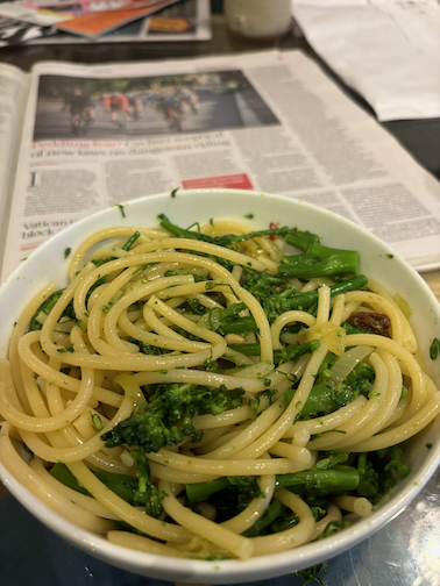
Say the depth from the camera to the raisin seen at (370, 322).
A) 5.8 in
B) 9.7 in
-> B
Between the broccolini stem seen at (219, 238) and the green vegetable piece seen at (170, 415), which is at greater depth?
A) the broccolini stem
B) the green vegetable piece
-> A
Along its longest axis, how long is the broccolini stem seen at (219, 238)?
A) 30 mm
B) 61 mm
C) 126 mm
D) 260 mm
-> B
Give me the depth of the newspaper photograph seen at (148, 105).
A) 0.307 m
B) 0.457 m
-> B
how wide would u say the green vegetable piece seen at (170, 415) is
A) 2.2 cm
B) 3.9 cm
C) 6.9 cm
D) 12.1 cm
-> A
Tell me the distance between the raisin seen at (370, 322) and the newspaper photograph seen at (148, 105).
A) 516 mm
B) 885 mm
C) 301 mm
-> C
